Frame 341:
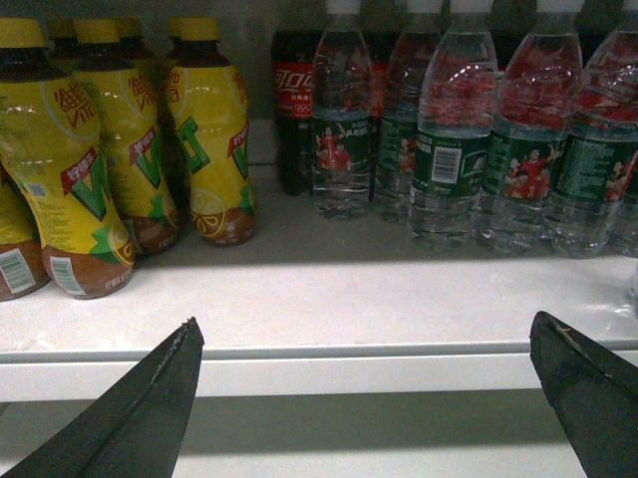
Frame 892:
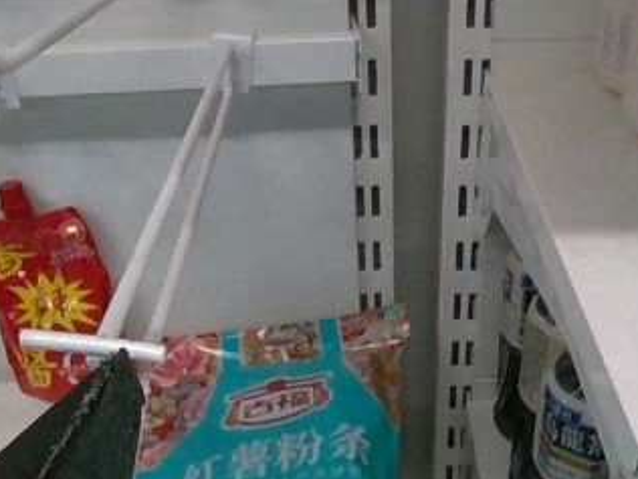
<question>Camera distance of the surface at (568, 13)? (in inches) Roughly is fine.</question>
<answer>About 21 inches.</answer>
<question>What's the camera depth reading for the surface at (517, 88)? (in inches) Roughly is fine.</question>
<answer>About 20 inches.</answer>
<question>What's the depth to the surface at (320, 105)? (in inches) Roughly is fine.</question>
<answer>About 22 inches.</answer>
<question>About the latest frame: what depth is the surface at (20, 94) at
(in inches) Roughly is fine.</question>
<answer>About 21 inches.</answer>
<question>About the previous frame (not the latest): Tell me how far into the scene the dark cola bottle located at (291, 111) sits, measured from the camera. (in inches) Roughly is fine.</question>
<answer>About 18 inches.</answer>
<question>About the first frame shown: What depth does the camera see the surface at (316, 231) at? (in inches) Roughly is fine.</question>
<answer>About 17 inches.</answer>
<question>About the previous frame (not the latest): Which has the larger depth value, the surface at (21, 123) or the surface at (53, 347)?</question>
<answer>The surface at (53, 347).</answer>
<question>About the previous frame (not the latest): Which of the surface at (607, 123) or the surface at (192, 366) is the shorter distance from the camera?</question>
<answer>The surface at (192, 366).</answer>
